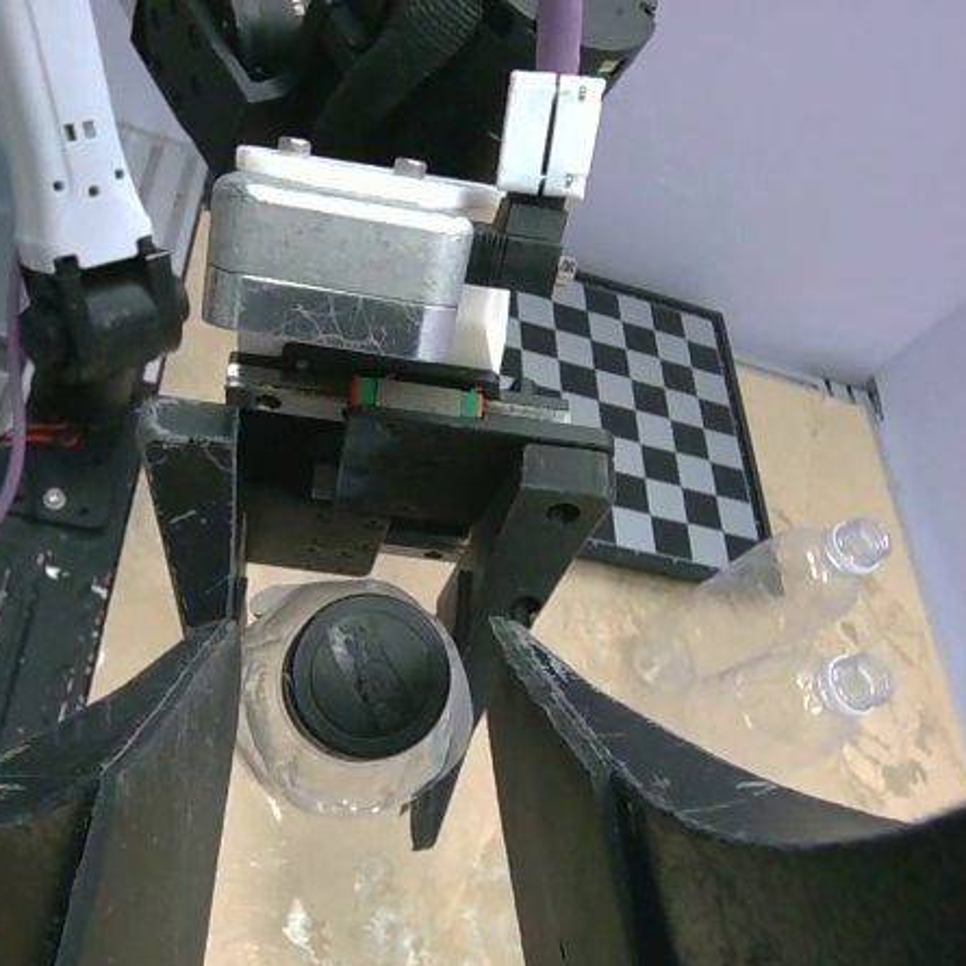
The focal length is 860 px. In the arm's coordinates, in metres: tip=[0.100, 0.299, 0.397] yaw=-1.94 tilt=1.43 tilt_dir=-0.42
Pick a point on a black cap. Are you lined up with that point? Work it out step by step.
Black cap: at (370, 678)
Spot straight below the gripper: (359, 638)
Error right in the picture ~ 0.003 m
Error up in the picture ~ -0.007 m
Picture right, in the arm's axes = (cos(yaw), sin(yaw)) = (cos(-1.94), sin(-1.94)) = (-0.361, -0.933)
Picture up, in the arm's axes = (-sin(yaw), cos(yaw)) = (0.933, -0.361)
Move = error right * picture right + error up * picture up = 0.003 * (-0.361, -0.933) + (-0.007) * (0.933, -0.361) = (-0.008, 0.000) m
Goal = tip + move = (0.100, 0.299) + (-0.008, 0.000) = (0.092, 0.299) m
Distance to move = sqrt((-0.008)**2 + 0.000**2) = 0.008 m
Lined up (within 0.02 m)? 0.008 < 0.02, so yes
